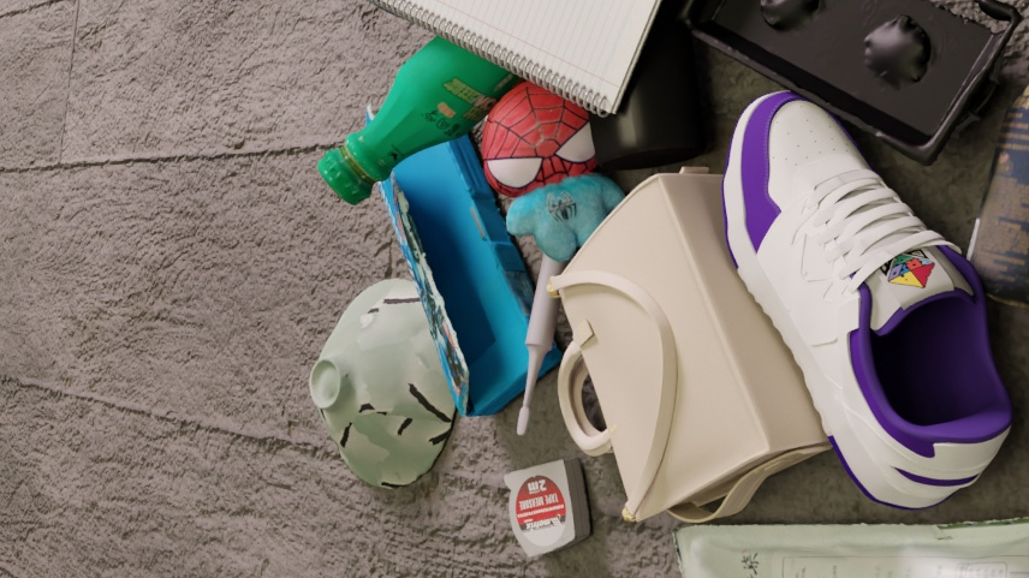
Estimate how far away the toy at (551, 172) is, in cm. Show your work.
Edge pixels: (511, 89), (582, 246)
Actual span ≈ 12.0 cm
Apparent span = √((582 − 511)² + (246 − 89)²) = 172 px
Focal length ≈ 1100 px
Distance = focal length × actual span ÷ apparent span = 1100 × 12.0 ÷ 172 = 76.7 cm
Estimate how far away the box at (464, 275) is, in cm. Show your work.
Edge pixels: (424, 149), (515, 398)
Actual span ≈ 20.3 cm
Apparent span = √((515 − 424)² + (398 − 149)²) = 265 px
Distance = focal length × actual span ÷ apparent span = 1100 × 20.3 ÷ 265 = 84.3 cm
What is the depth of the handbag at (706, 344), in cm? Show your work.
Edge pixels: (614, 209), (735, 514)
Actual span ≈ 20.7 cm
Apparent span = √((735 − 614)² + (514 − 209)²) = 328 px
Distance = focal length × actual span ÷ apparent span = 1100 × 20.7 ÷ 328 = 69.4 cm
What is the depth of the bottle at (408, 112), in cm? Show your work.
Edge pixels: (338, 195), (479, 56)
Actual span ≈ 14.4 cm
Apparent span = √((479 − 338)² + (195 − 56)²) = 198 px
Distance = focal length × actual span ÷ apparent span = 1100 × 14.4 ÷ 198 = 80.0 cm
